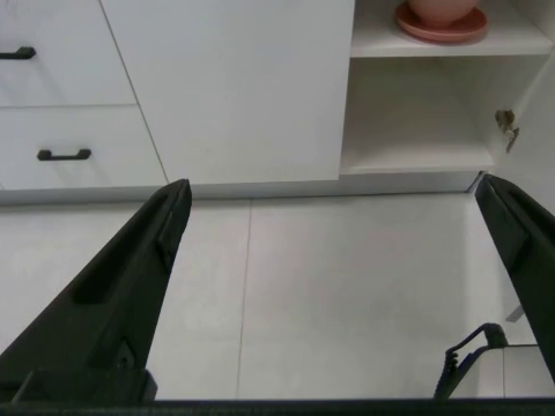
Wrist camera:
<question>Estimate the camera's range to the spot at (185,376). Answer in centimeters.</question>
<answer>about 69.7cm</answer>
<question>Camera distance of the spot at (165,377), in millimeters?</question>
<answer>about 698mm</answer>
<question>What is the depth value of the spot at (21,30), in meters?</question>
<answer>about 0.637m</answer>
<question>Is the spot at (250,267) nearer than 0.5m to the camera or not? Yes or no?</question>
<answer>no</answer>
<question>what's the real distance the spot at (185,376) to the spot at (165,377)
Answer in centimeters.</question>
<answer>about 3.5cm</answer>
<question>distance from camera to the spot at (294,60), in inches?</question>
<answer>about 25.6in</answer>
